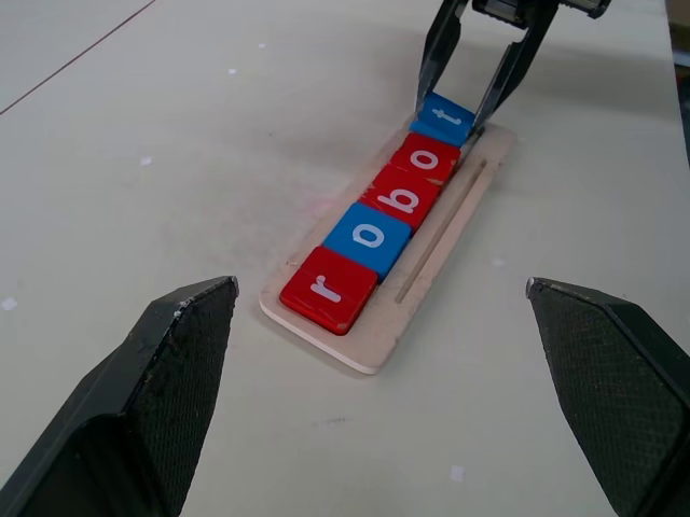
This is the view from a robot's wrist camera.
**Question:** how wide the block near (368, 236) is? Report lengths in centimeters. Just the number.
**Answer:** 3

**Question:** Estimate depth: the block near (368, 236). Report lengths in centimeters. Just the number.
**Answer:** 19

